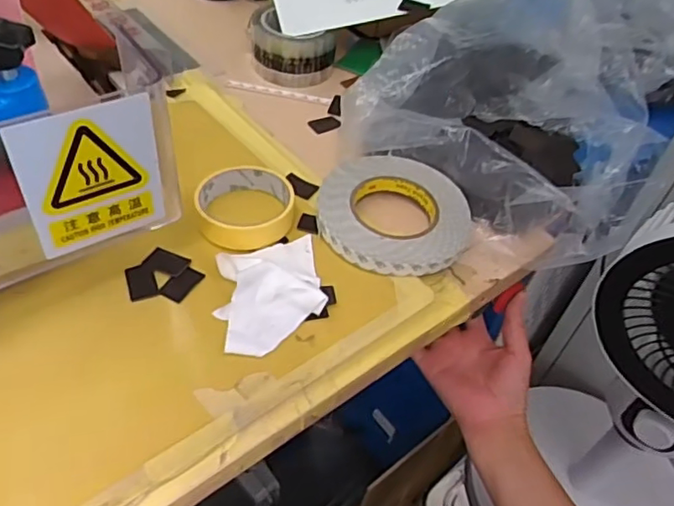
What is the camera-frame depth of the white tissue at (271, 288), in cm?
46.6
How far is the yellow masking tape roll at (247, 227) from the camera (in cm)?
52.1
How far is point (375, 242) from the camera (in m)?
0.531
